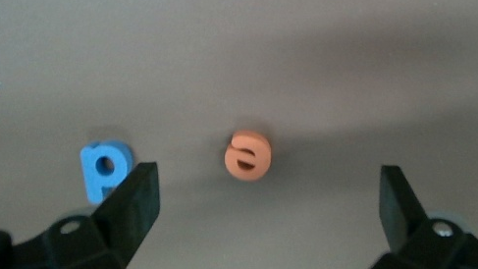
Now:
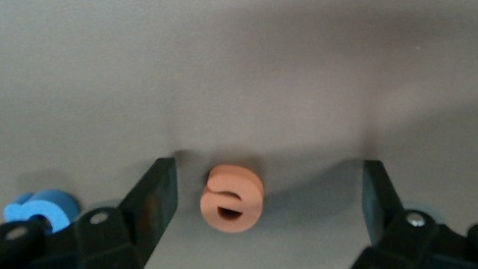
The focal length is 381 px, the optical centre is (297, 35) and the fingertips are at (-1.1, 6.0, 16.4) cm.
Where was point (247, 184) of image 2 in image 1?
[260, 144]
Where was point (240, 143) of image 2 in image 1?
[257, 115]
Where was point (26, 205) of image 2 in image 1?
[97, 149]
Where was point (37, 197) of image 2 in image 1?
[105, 144]
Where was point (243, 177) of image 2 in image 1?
[258, 139]
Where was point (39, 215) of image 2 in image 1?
[105, 157]
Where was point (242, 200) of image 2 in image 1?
[256, 156]
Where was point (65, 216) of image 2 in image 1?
[124, 159]
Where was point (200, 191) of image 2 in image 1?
[225, 148]
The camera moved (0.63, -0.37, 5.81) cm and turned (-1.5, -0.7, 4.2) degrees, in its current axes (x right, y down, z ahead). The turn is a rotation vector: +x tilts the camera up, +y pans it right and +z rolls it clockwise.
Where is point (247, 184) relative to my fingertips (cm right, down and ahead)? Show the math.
Match in image 1: (260, 144)
Lens distortion: small
Without the rotation = (260, 144) rotated by (1.5, 0.7, -4.2) degrees = (273, 135)
Disparity in y = 135 - 184 = -49 px
Pixels from centre = 135 - 35 = 100 px
Depth = (focal length * move down - pixels from centre * move ahead) / disparity = (381 * (-0.37) - 100 * 5.81) / (-49) = (-140.97 - 581) / (-49) = -721.97 / (-49) = 14.7 cm
Right of the camera = (x - centre x) * depth / focal length = (247 - 297) * 14.7 / 381 = -1.9 cm
Down from the camera = (y - centre y) * depth / focal length = (184 - 35) * 14.7 / 381 = 5.7 cm
Offset = (right, down, depth) - fingertips = (-1.9, 5.7, 14.7) - (-1.1, 6.0, 16.4) = (-0.8, -0.3, -1.7) cm
Would closing now pinch that exact spot? yes
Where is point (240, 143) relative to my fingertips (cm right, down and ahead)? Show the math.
Match in image 1: (257, 115)
Lens distortion: small
Without the rotation = (257, 115) rotated by (1.5, 0.7, -4.2) degrees = (267, 107)
Disparity in y = 107 - 143 = -36 px
Pixels from centre = 107 - 35 = 72 px
Depth = (focal length * move down - pixels from centre * move ahead) / disparity = (381 * (-0.37) - 72 * 5.81) / (-36) = (-140.97 - 418.32) / (-36) = -559.29 / (-36) = 15.5 cm
Right of the camera = (x - centre x) * depth / focal length = (240 - 297) * 15.5 / 381 = -2.3 cm
Down from the camera = (y - centre y) * depth / focal length = (143 - 35) * 15.5 / 381 = 4.4 cm
Offset = (right, down, depth) - fingertips = (-2.3, 4.4, 15.5) - (-1.1, 6.0, 16.4) = (-1.2, -1.6, -0.9) cm
Would closing now pinch that exact spot? maybe
